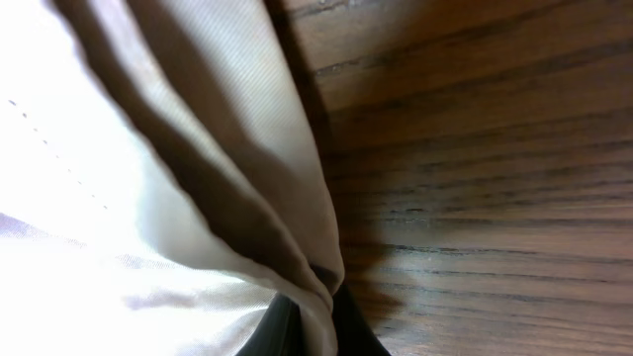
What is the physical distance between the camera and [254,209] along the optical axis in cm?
7.7

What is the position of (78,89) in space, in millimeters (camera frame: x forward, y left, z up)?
(69, 51, 19)

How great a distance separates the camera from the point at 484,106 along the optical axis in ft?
0.17

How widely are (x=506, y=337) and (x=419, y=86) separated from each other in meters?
0.08

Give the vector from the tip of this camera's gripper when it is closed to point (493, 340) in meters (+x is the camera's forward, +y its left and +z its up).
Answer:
(0.001, -0.054, -0.015)

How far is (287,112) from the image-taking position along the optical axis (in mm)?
61

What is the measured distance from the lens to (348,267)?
0.295 ft

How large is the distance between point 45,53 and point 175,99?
0.03 metres

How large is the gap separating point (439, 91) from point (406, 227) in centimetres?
3.4

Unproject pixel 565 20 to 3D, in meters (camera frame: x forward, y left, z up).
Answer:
(0.041, -0.033, 0.020)

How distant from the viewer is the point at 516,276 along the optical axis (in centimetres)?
7.5

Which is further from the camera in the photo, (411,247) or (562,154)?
(411,247)

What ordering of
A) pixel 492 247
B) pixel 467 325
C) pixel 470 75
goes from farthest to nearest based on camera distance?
pixel 467 325 > pixel 492 247 > pixel 470 75

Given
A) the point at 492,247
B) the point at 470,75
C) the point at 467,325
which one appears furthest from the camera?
the point at 467,325

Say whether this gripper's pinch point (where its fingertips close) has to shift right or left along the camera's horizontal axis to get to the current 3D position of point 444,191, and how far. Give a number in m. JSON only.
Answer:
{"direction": "right", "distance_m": 0.027}

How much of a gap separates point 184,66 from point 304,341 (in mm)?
61

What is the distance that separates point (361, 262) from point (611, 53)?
65 millimetres

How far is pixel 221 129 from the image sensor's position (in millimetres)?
67

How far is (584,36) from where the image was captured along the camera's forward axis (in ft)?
0.14

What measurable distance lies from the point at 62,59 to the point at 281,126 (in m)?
0.05

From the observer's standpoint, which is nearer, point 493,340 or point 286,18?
point 286,18

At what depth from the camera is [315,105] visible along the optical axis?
59 millimetres

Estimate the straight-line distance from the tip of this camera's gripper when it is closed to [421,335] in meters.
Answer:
0.04

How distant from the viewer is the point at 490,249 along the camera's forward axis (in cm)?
7.2

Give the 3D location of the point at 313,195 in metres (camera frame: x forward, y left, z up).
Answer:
(0.073, 0.000, -0.004)

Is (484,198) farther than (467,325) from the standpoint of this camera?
No
